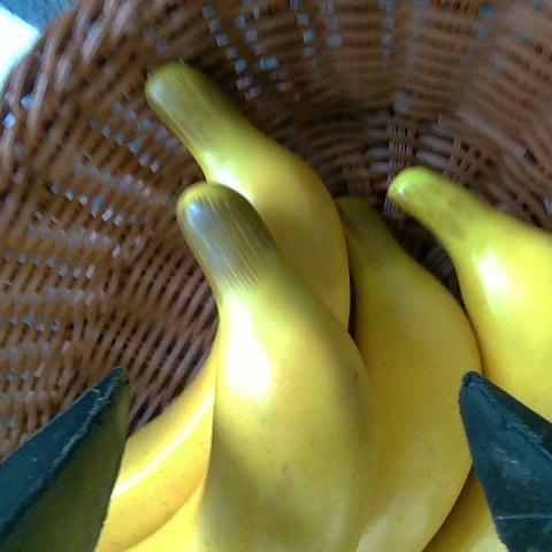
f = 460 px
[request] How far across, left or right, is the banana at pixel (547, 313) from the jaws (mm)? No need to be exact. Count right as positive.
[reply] +70
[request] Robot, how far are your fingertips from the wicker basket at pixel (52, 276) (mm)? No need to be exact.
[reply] 99
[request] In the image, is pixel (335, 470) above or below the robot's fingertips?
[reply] below
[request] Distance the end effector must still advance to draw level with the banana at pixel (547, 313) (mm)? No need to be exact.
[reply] 26
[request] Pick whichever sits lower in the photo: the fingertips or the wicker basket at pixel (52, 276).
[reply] the fingertips
